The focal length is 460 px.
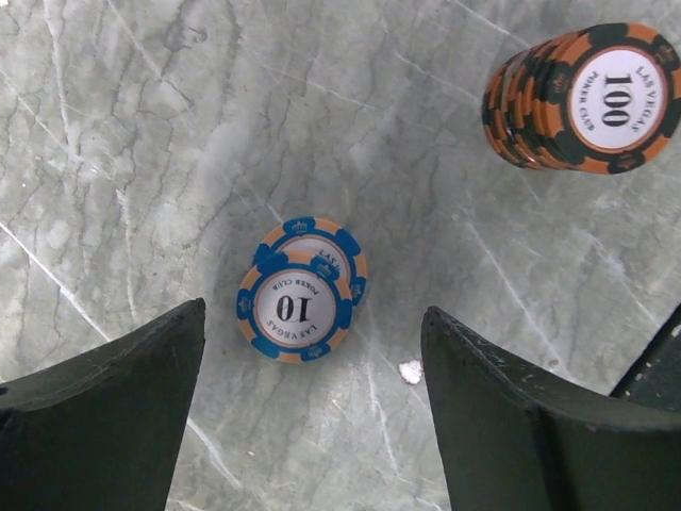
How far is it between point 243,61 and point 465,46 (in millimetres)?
72

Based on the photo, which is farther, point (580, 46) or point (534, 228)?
point (534, 228)

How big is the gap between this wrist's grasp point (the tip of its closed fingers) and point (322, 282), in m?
0.012

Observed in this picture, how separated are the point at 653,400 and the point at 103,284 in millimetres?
211

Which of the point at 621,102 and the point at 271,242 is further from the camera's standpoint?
the point at 271,242

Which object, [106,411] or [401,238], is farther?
[401,238]

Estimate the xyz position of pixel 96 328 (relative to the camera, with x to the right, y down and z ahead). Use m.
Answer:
(-0.087, 0.026, 0.162)

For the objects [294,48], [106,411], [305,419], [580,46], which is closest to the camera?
[106,411]

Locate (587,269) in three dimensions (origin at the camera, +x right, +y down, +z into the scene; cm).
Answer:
(9.0, 0.5, 16.8)

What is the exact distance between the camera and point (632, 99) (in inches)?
4.98

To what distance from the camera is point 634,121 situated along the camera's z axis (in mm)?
128

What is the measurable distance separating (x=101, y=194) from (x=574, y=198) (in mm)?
163

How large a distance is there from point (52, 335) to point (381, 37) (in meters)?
0.153

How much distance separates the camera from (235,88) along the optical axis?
0.487 feet

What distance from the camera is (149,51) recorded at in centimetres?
14.5

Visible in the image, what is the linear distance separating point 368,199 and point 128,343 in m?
0.089

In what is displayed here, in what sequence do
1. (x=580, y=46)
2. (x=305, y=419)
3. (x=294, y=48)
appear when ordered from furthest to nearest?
(x=305, y=419) → (x=294, y=48) → (x=580, y=46)

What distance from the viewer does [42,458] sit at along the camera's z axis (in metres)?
0.064

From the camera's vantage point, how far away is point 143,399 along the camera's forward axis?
9.9 centimetres

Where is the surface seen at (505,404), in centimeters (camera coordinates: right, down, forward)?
(2.8, 2.5, 7.8)

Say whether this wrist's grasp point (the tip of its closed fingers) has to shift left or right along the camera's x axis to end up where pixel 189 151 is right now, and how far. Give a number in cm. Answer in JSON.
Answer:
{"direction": "left", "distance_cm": 4.1}

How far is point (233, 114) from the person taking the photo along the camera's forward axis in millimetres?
150

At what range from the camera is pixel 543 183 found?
0.527 feet

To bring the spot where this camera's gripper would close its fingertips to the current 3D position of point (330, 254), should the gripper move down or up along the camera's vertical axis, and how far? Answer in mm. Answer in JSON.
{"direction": "up", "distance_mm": 19}

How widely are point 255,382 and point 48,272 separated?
0.271 feet

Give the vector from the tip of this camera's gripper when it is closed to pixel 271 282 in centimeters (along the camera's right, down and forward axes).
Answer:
(-1.4, -0.9, 0.6)

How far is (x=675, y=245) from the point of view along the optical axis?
0.551 feet
